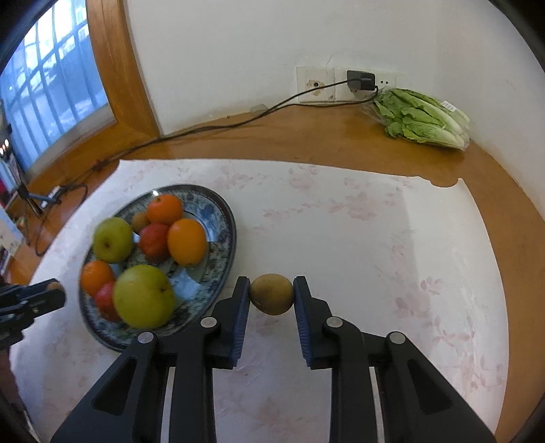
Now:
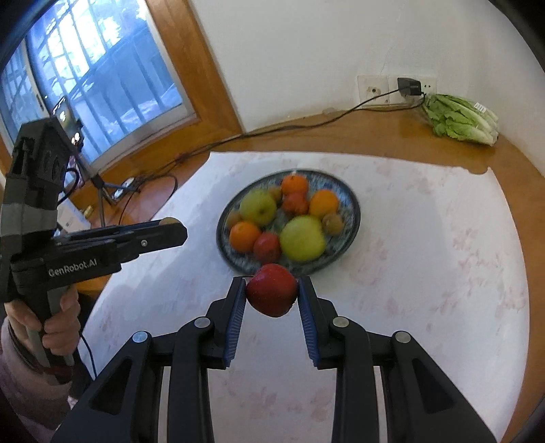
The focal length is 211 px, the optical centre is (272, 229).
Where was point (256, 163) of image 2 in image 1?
[153, 174]
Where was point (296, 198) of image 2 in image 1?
[150, 232]
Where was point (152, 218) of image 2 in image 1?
[56, 238]
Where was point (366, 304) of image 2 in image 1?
[228, 401]
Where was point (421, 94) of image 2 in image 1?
[375, 88]
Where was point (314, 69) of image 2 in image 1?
[244, 60]
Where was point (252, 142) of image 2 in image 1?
[166, 147]
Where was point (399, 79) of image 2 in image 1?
[348, 72]
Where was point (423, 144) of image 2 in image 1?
[369, 146]
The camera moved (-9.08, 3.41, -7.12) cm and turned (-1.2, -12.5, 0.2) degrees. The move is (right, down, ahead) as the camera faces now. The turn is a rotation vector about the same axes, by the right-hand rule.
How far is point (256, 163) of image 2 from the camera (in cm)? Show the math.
In image 1: (153, 174)
Lens distortion: too large to triangulate
Depth ≈ 38.6 cm
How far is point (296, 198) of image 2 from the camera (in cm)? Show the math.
In image 1: (150, 232)
Lens distortion: too large to triangulate
Depth ≈ 23.9 cm
